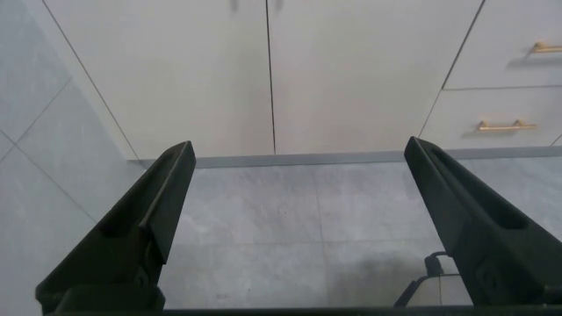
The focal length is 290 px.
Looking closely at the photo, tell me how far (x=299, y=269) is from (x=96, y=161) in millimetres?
579

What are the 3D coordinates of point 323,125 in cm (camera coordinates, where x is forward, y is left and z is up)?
(77.1, -12.0, 9.6)

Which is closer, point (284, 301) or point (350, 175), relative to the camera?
point (284, 301)

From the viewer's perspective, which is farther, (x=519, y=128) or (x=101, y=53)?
(x=519, y=128)

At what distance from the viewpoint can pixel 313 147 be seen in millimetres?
839

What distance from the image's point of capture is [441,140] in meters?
0.834

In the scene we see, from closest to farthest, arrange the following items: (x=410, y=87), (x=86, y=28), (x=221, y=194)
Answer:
(x=86, y=28) < (x=410, y=87) < (x=221, y=194)

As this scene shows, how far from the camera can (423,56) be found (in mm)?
625

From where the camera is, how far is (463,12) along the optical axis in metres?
0.556

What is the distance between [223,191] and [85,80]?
0.468 meters

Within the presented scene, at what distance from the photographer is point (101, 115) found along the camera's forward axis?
2.331 ft

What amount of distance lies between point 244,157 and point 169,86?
13.98 inches

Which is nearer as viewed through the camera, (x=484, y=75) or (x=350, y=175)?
(x=484, y=75)

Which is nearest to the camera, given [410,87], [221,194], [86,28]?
[86,28]

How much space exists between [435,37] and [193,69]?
1.707ft

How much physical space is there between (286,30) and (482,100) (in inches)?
21.44

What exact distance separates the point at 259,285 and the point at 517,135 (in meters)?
0.867

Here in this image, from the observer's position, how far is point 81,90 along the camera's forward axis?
651mm

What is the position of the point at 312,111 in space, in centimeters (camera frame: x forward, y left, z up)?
(73.3, -8.5, 12.6)

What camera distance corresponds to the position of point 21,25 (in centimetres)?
50.4

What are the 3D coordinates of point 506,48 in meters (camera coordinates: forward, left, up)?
(0.618, -0.500, 0.246)

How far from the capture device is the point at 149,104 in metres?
0.693

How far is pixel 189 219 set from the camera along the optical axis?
0.837 metres
